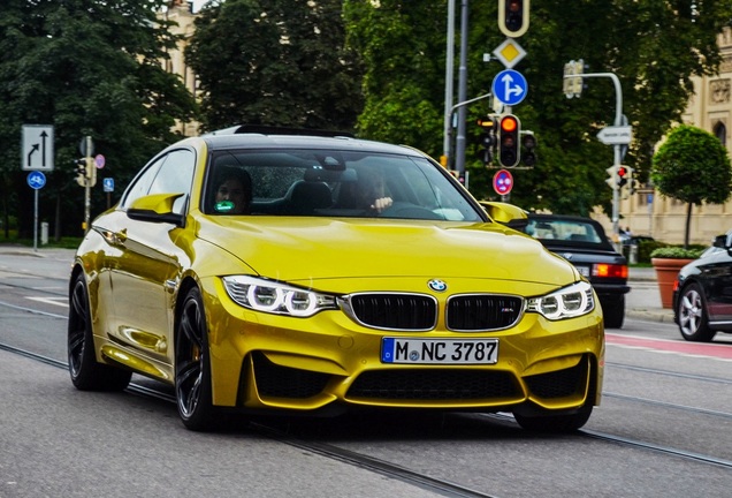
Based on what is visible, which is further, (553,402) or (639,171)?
(639,171)

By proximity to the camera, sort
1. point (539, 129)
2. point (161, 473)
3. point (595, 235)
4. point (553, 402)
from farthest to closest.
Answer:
point (539, 129)
point (595, 235)
point (553, 402)
point (161, 473)

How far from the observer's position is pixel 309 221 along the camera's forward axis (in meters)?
8.38

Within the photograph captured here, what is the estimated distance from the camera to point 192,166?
30.0 feet

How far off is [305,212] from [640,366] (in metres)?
6.35

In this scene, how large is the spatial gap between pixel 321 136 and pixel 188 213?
1317 mm

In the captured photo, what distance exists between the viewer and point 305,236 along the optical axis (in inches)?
312

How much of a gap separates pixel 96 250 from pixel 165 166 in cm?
75

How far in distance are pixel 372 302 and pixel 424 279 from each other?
10.5 inches

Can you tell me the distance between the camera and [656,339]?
1970cm

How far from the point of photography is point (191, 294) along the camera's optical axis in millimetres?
7961

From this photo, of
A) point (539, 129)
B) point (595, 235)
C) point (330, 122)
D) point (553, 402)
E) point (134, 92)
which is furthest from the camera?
point (330, 122)

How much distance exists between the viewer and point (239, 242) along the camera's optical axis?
7.85 meters

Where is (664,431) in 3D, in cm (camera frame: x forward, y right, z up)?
(863, 155, -95)

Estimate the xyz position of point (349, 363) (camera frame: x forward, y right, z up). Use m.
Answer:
(7.38, -0.07, -0.51)

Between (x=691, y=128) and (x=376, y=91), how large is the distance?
1380cm

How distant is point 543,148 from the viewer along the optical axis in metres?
49.2

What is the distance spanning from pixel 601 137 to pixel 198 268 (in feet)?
97.9

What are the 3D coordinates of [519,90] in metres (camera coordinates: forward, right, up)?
(28.11, 2.59, 2.67)

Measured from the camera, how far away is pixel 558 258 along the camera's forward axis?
8266 millimetres

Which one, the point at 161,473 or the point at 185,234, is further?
the point at 185,234

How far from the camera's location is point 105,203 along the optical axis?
217 feet

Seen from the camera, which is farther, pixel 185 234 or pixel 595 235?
pixel 595 235
